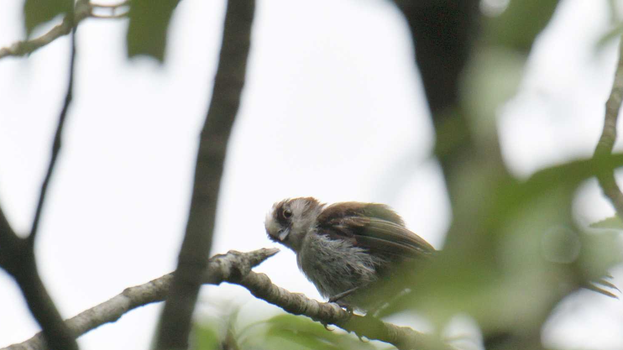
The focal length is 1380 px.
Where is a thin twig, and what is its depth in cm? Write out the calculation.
Pixel: (56, 141)
Opposite edges: (31, 247), (75, 26)
Size in pixels = √((75 - 31)² + (247 - 26)²) = 225 px
Actual size ≈ 9.5 cm
Depth = focal length × actual size / size in pixels = 1380 × 9.5 / 225 = 58.3 cm
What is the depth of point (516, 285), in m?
0.465
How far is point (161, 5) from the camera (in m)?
0.597
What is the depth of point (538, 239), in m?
0.470
